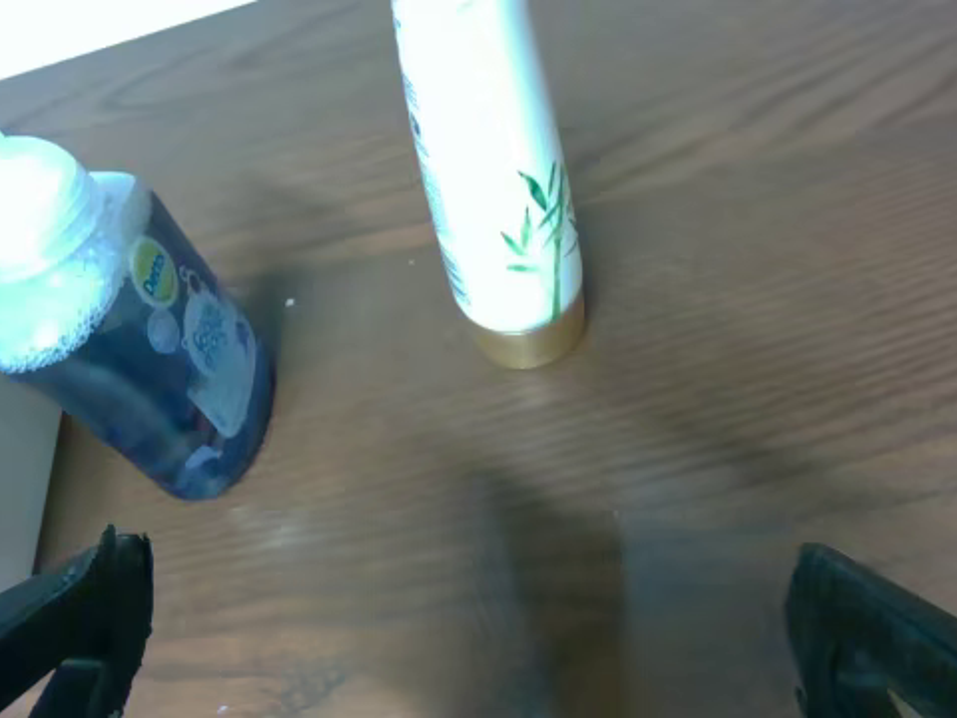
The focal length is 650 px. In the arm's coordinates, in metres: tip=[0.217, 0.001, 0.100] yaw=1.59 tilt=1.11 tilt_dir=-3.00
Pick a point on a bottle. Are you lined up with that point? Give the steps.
Bottle: at (483, 128)
Spot straight below the gripper: below the image
Gap right in the image ~ 0.004 m
Gap up in the image ~ 0.123 m
Image right, in the arm's axes = (cos(yaw), sin(yaw)) = (cos(1.59), sin(1.59)) = (-0.019, 1.000)
Image up, in the arm's axes = (-sin(yaw), cos(yaw)) = (-1.000, -0.019)
Move = gap right * image right + gap up * image up = 0.004 * (-0.019, 1.000) + 0.123 * (-1.000, -0.019) = (-0.123, 0.002) m
Goal = tip + move = (0.217, 0.001) + (-0.123, 0.002) = (0.094, 0.003) m
Length of the move = sqrt((-0.123)**2 + 0.002**2) = 0.123 m
Lined up (within 0.02 m)? 0.123 >= 0.02, so no
